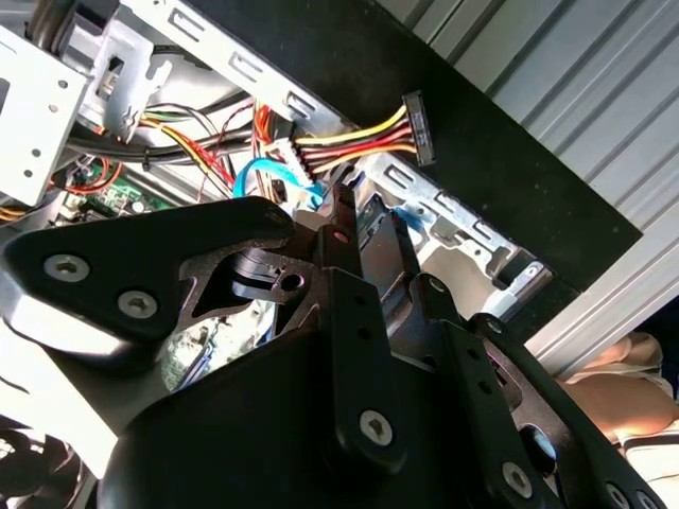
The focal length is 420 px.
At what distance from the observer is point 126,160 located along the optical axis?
26.0 cm

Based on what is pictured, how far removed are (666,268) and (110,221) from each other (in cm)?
48.3

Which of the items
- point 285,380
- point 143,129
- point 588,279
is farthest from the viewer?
point 143,129

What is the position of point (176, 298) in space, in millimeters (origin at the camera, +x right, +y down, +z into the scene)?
(-29, 8, 75)

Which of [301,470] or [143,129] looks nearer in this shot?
[301,470]

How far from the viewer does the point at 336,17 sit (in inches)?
5.24

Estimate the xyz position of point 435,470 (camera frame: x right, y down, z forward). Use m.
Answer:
(0.016, 0.037, 0.070)

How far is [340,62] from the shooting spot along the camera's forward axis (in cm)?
14.0

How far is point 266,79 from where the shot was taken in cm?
14.5

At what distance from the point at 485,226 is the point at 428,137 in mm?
59

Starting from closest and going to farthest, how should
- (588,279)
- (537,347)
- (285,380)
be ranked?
(285,380) → (588,279) → (537,347)

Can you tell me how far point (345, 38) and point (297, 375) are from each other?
11.1cm

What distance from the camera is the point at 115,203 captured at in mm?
319

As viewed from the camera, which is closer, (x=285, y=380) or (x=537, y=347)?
(x=285, y=380)

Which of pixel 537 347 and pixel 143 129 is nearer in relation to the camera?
pixel 143 129

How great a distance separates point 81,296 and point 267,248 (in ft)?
0.16

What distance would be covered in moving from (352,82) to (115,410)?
0.12 meters

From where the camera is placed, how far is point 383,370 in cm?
7.6

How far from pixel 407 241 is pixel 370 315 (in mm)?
62

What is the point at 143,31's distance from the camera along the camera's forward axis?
23.4cm

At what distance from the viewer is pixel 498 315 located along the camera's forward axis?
20.0 cm

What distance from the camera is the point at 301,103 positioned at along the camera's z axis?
14.9 centimetres

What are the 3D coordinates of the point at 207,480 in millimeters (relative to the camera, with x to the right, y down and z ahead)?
(-17, 29, 53)
